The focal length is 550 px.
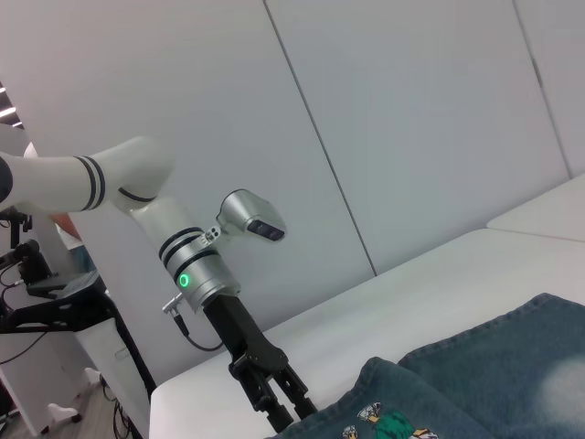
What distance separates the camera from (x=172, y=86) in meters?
0.829

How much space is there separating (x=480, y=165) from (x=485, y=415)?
1.867 feet

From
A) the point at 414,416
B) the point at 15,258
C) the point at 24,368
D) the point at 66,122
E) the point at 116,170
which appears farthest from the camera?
the point at 24,368

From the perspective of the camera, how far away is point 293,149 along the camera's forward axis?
2.886 feet

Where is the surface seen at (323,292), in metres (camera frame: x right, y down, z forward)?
(0.043, 0.119, 0.924)

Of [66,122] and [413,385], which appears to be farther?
[66,122]

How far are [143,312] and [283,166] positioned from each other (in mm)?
315

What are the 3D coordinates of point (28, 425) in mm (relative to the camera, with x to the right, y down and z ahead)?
(-1326, 1009, 2756)

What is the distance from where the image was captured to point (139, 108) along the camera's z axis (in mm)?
824

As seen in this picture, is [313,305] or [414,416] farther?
[313,305]

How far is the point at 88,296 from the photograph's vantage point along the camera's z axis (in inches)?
64.47

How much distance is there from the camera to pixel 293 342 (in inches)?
31.15

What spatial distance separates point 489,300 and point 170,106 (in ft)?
1.720

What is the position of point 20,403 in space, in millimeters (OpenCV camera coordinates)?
(-1350, 890, 2723)

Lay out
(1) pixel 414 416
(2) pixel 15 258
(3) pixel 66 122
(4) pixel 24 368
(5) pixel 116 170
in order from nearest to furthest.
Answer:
1. (1) pixel 414 416
2. (5) pixel 116 170
3. (3) pixel 66 122
4. (2) pixel 15 258
5. (4) pixel 24 368

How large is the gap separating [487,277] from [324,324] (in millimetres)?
237

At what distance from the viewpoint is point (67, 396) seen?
9.899ft

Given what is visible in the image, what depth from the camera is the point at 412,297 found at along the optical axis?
0.770 meters

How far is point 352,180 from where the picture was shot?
0.907m

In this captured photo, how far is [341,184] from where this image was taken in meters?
0.904

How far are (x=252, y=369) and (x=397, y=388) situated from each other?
140 mm

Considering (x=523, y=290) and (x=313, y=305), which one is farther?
(x=313, y=305)

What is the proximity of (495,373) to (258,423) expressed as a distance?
257mm
